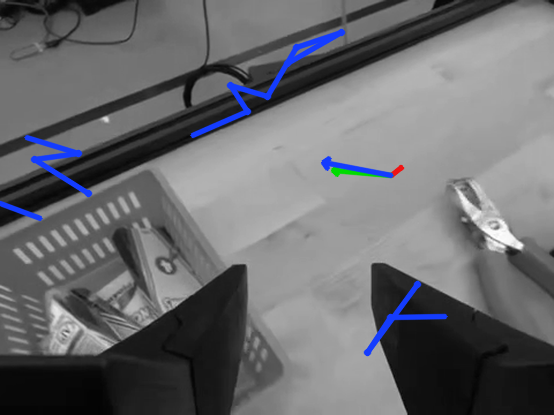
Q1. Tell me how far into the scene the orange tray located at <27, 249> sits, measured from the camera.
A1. Approx. 21.3 centimetres.

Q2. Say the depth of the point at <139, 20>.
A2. Approx. 196.0 centimetres.

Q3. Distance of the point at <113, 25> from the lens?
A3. Approx. 192.7 centimetres.

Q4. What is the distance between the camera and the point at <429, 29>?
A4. Approx. 40.8 centimetres.

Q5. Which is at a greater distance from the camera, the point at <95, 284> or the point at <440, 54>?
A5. The point at <440, 54>.

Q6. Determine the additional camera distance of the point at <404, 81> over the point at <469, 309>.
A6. Approx. 29.5 centimetres.

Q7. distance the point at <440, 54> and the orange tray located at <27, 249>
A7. Approx. 41.1 centimetres.

